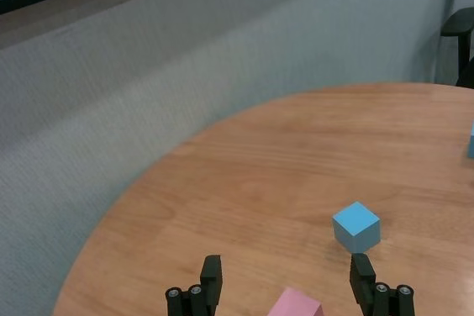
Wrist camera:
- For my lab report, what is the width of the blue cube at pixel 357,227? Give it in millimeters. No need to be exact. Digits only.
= 42
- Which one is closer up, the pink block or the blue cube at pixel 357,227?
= pink block
